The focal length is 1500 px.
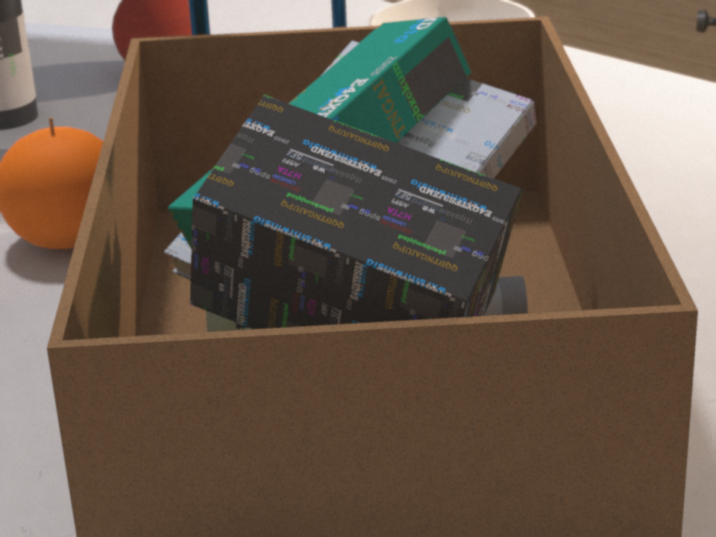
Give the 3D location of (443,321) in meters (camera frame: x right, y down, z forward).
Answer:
(0.034, 0.021, 0.600)

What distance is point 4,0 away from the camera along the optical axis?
1054mm

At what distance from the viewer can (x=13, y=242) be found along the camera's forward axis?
3.138ft

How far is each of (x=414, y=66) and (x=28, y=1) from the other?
73.2 cm

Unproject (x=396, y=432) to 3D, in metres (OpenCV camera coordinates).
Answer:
(0.016, 0.068, 0.620)

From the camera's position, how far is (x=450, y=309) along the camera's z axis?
1.998 ft

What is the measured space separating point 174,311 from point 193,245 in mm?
219

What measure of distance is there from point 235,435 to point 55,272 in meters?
0.334

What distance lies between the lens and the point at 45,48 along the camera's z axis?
1.252 m

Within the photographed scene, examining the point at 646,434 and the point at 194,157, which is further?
the point at 194,157

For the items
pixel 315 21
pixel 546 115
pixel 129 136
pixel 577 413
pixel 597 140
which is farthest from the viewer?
pixel 315 21

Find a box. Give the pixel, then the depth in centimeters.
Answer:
(342, 228), 62.1 centimeters

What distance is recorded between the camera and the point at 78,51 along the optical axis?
4.067 ft

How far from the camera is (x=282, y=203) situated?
626 mm

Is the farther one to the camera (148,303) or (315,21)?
(315,21)

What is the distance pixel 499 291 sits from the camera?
786mm

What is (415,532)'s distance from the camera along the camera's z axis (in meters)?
0.644

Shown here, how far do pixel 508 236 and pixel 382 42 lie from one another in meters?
0.191
